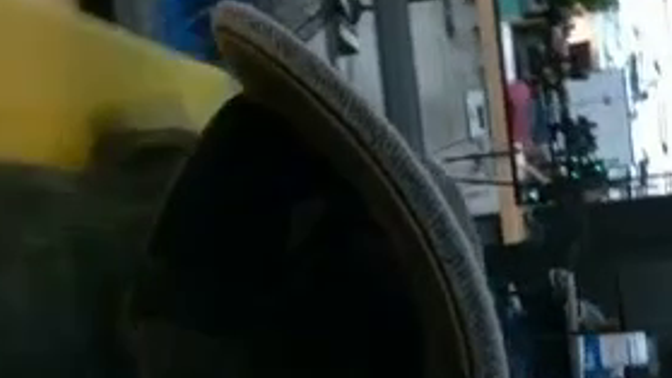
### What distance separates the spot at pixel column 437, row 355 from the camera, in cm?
9.9 centimeters.

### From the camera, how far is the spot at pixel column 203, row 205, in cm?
13.5 centimeters.

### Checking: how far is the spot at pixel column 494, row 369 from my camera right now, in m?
0.096 meters.

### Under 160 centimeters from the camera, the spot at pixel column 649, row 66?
Nope.

